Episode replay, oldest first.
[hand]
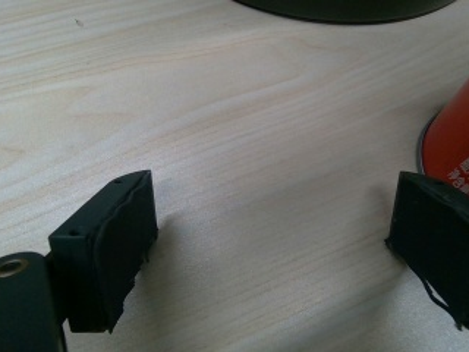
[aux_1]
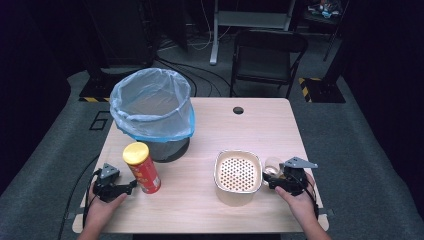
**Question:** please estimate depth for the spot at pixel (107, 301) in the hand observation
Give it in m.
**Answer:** 0.064

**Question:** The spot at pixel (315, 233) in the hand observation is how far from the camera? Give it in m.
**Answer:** 0.104

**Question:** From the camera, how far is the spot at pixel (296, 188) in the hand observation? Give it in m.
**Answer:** 0.112

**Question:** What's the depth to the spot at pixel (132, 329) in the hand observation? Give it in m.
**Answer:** 0.093

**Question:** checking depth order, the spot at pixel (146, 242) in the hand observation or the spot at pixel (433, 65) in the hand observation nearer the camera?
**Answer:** spot at pixel (146, 242) in the hand observation

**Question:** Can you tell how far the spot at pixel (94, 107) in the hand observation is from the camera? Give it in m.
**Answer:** 0.132

